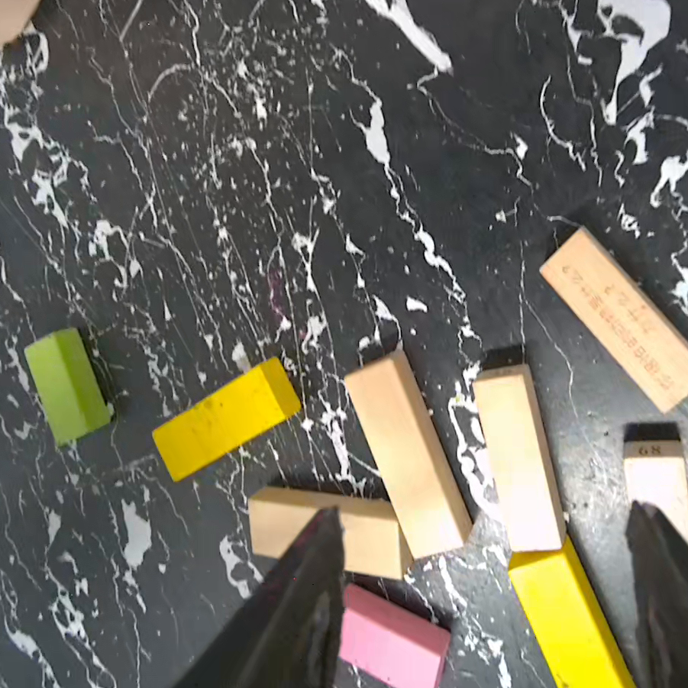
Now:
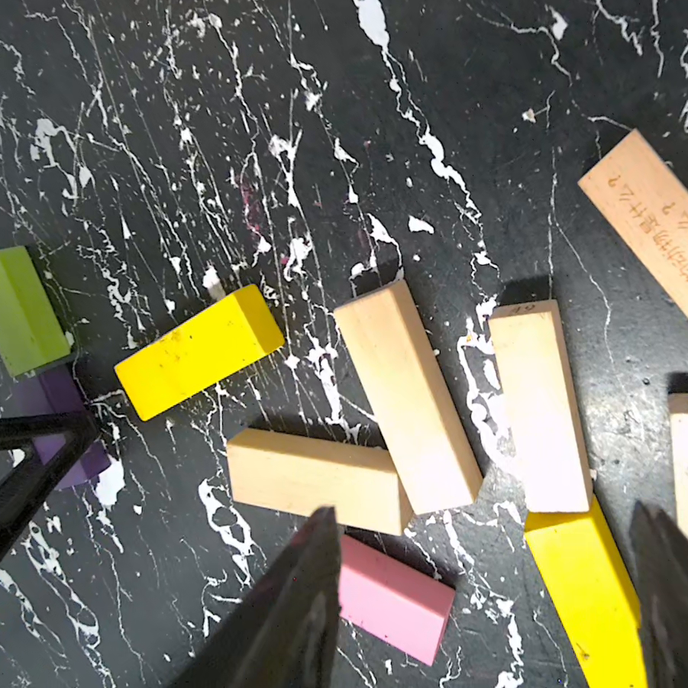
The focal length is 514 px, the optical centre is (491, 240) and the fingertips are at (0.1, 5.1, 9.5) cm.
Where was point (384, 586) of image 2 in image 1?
[387, 629]
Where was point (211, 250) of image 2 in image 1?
[240, 328]
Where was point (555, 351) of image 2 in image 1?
[528, 408]
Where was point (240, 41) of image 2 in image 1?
[271, 159]
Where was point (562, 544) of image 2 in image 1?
[541, 581]
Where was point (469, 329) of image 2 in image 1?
[457, 391]
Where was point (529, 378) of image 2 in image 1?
[508, 432]
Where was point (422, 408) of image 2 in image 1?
[419, 462]
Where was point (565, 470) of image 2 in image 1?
[541, 513]
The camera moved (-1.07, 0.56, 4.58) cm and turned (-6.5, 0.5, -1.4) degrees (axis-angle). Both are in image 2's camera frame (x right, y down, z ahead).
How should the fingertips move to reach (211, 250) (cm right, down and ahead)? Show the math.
In image 1: (240, 328)
Lens distortion: small
With the camera's turn undone = (240, 328) rotated by (6.5, -0.5, 1.4) degrees = (236, 263)
Parallax in x = 236 - 211 = 25 px
Pixels from centre = 236 - 491 = -255 px
Depth = (focal length * move right - pixels from centre * move ahead) / parallax = (514 * (-1.07) - (-255) * 4.58) / 25 = (-549.98 - (-1167.9)) / 25 = 617.92 / 25 = 24.7 cm
Right of the camera = (x - centre x) * depth / focal length = (211 - 491) * 24.7 / 514 = -13.5 cm
Down from the camera = (y - centre y) * depth / focal length = (250 - 240) * 24.7 / 514 = 0.5 cm
From the fingertips = (right, down, depth) - fingertips = (-13.5, 0.5, 24.7) - (0.1, 5.1, 9.5) = (-13.6, -4.6, 15.2) cm
Between the fingers? no
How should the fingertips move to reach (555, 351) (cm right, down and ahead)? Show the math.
In image 1: (528, 408)
Lens distortion: small
With the camera's turn undone = (528, 408) rotated by (6.5, -0.5, 1.4) degrees = (519, 346)
Parallax in x = 519 - 555 = -36 px
Pixels from centre = 519 - 491 = 28 px
Depth = (focal length * move right - pixels from centre * move ahead) / parallax = (514 * (-1.07) - 28 * 4.58) / (-36) = (-549.98 - 128.24) / (-36) = -678.22 / (-36) = 18.8 cm
Right of the camera ≈ 2.3 cm
Down from the camera ≈ 3.8 cm
From the fingertips = (right, down, depth) - fingertips = (2.3, 3.8, 18.8) - (0.1, 5.1, 9.5) = (2.2, -1.3, 9.3) cm
Between the fingers? no
